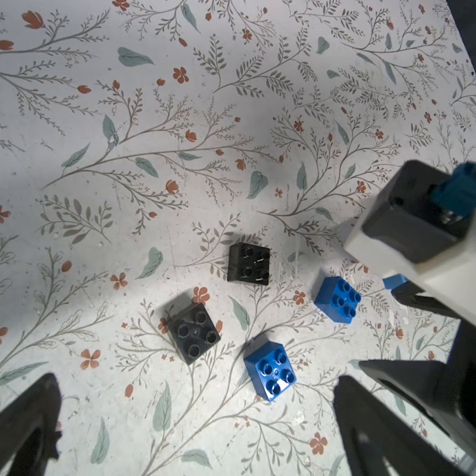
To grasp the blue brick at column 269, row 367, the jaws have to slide right.
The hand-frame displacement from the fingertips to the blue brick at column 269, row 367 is 5.3 cm to the right, 9.8 cm down and 8.7 cm forward.
